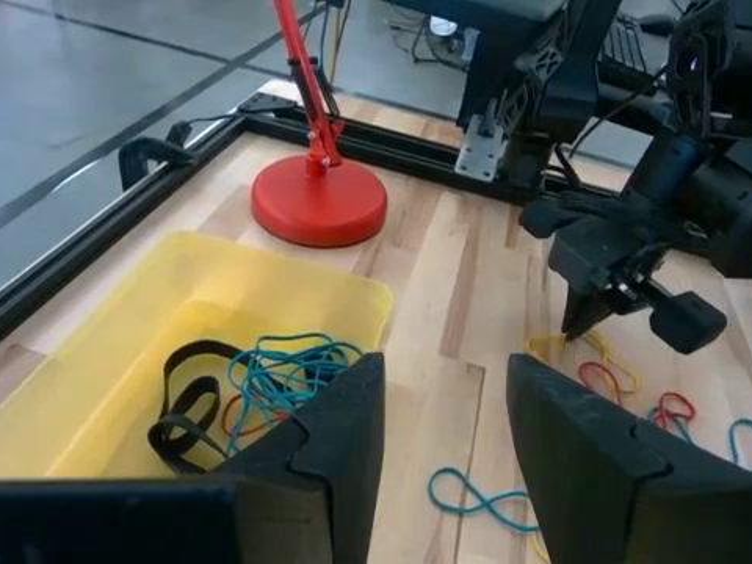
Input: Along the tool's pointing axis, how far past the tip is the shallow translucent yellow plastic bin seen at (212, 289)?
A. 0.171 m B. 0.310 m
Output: B
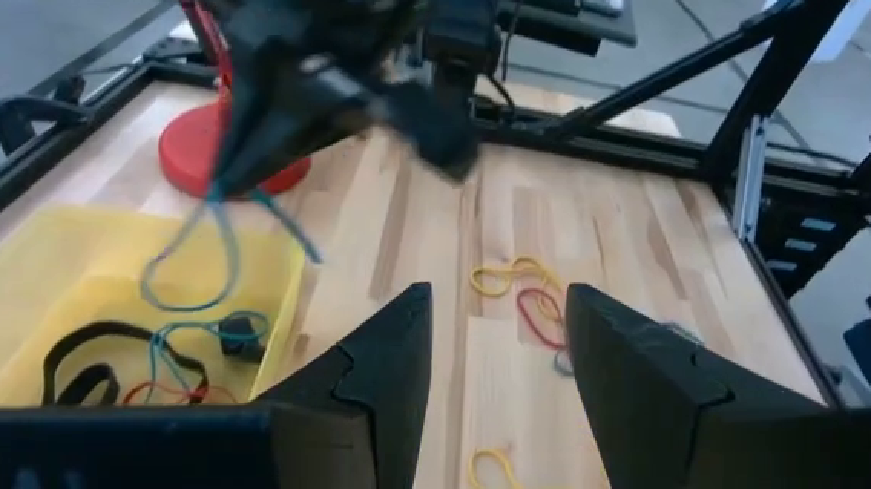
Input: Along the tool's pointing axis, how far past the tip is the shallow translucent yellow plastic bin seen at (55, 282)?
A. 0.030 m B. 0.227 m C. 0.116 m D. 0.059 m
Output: B
